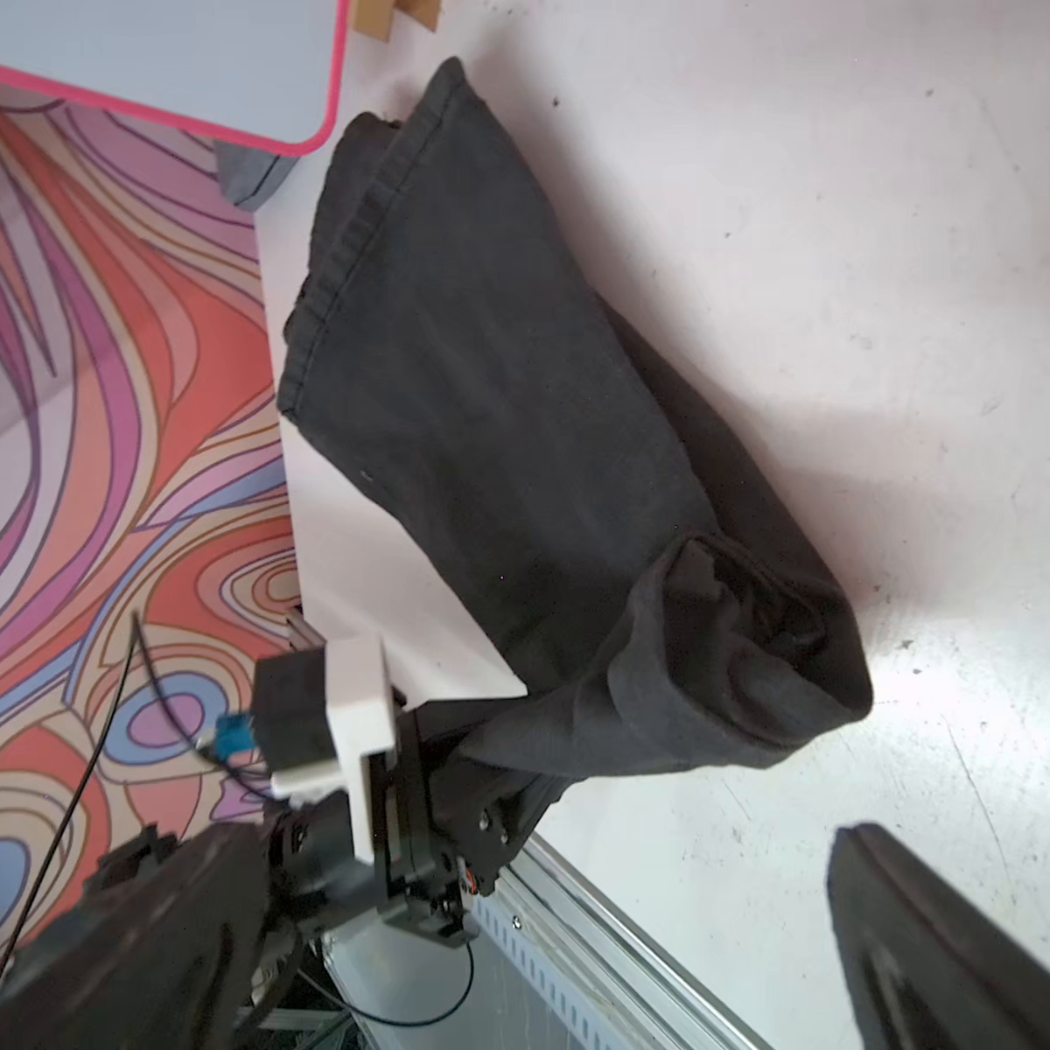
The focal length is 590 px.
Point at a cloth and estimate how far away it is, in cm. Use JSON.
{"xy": [580, 497], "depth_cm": 29.0}
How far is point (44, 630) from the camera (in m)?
0.562
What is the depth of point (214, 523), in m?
0.646
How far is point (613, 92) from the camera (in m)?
0.258
